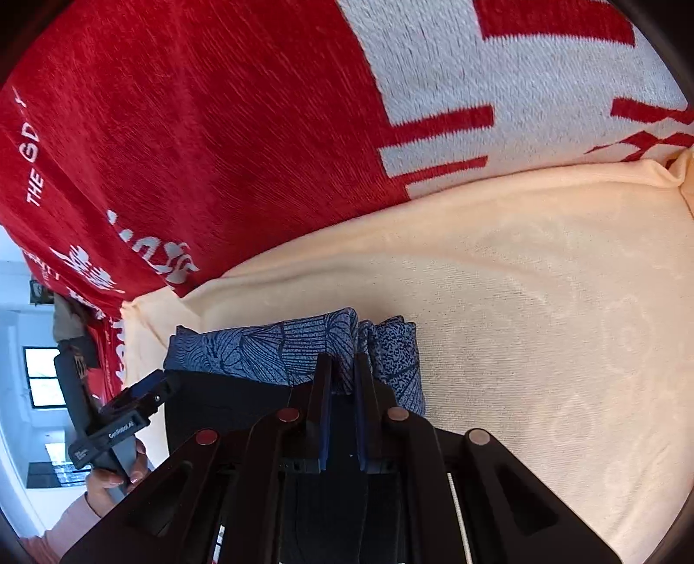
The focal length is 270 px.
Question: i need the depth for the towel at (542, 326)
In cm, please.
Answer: 11.8 centimetres

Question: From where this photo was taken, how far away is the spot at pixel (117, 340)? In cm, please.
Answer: 66.4 centimetres

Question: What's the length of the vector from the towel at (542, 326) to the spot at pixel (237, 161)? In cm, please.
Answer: 18.4 centimetres

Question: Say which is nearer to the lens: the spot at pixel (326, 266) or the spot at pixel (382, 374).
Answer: the spot at pixel (382, 374)

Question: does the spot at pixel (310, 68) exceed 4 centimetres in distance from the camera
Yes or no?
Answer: yes

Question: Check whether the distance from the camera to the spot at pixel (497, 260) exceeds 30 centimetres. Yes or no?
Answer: no

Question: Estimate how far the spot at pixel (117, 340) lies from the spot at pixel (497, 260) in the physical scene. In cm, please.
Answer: 102.2 centimetres

